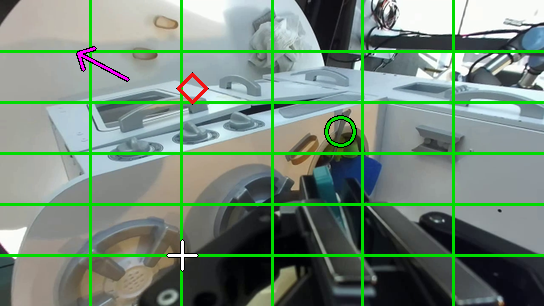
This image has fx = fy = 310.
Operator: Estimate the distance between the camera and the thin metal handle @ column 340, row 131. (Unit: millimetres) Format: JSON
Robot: {"estimate_mm": 501}
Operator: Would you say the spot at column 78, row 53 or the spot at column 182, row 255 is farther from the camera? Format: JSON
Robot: {"estimate": "spot at column 78, row 53"}
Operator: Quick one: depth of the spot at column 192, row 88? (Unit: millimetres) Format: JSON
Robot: {"estimate_mm": 610}
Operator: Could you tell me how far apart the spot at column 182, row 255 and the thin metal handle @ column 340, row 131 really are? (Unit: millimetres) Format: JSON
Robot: {"estimate_mm": 297}
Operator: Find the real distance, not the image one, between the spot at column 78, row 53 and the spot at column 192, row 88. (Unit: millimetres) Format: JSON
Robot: {"estimate_mm": 244}
